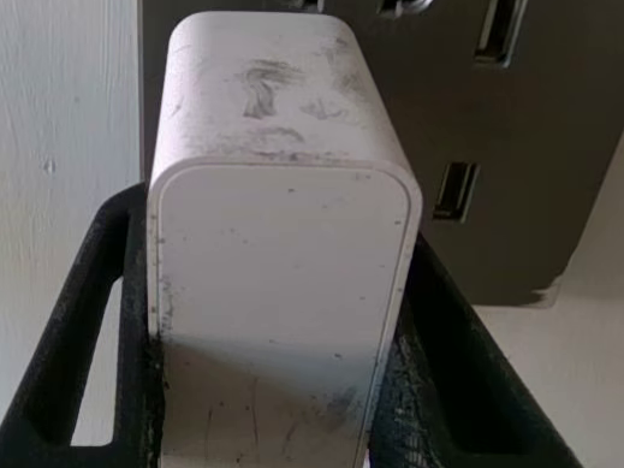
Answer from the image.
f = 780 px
Input: How far is the adapter @ [281, 285] from where the picture was taken in inches?
Output: 3.7 inches
Input: What's the distance between the adapter @ [281, 285] and the wall socket @ [568, 92] in inches?
Output: 3.3 inches
Input: Range to the spot at pixel [520, 412] in inches?
Output: 3.4 inches
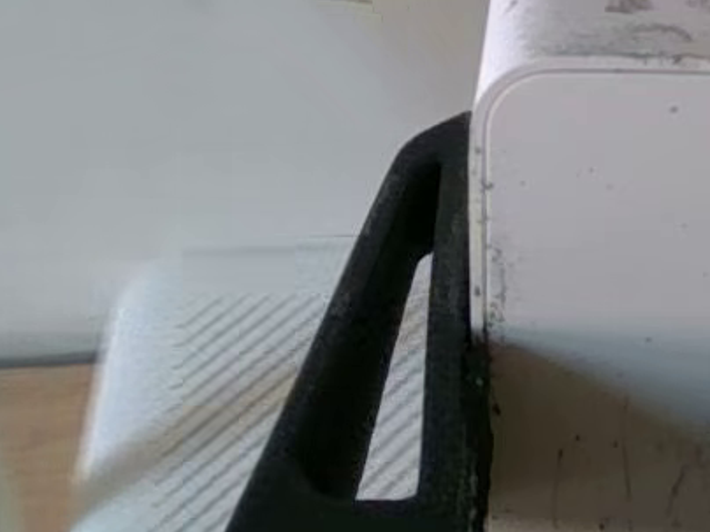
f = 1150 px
Input: How far is the spot at pixel [311, 195] from where the picture was taken in inches?
Output: 12.4 inches
Input: What's the distance between the white adapter @ [659, 299] and the white router @ [220, 441] in inches?
Output: 8.1 inches
Input: Range to the white adapter @ [659, 299] in inches?
Output: 3.6 inches
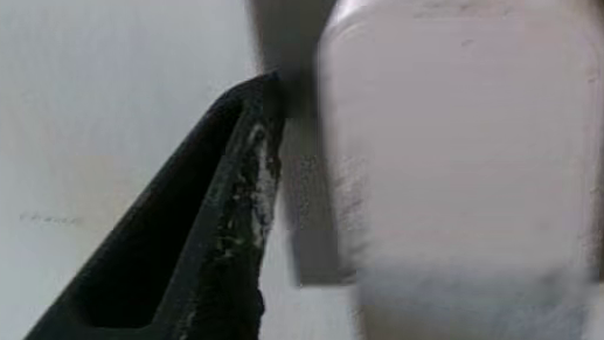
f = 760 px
Input: How far is the adapter @ [467, 139] from where the picture was taken in inches?
Output: 3.1 inches
Input: What's the distance between the spot at pixel [116, 288] and the adapter @ [467, 139] in inches?
Output: 1.6 inches
Input: Range to the spot at pixel [67, 120] in inches?
Output: 6.3 inches
